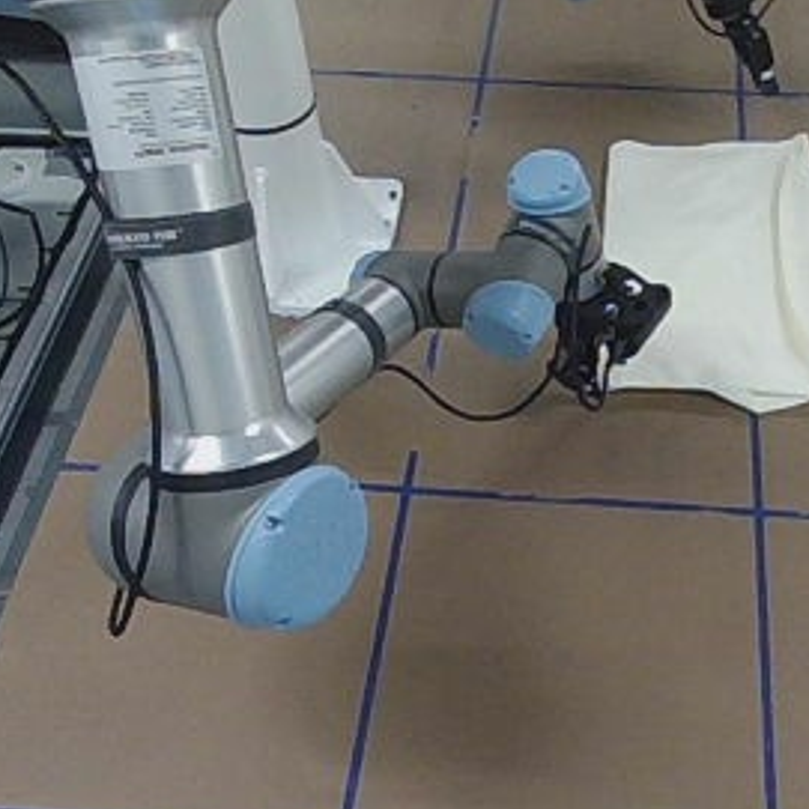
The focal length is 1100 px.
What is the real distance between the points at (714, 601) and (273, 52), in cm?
76.5
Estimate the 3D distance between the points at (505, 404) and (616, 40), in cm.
79.6
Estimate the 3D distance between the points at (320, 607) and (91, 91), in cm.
34.7
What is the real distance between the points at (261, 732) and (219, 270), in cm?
55.1
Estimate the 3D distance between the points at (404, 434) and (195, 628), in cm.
33.0
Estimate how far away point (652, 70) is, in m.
1.730
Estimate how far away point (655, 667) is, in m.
1.127
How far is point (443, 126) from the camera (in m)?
1.646
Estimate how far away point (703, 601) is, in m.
1.173
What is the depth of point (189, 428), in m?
0.706
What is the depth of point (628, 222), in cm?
150.6
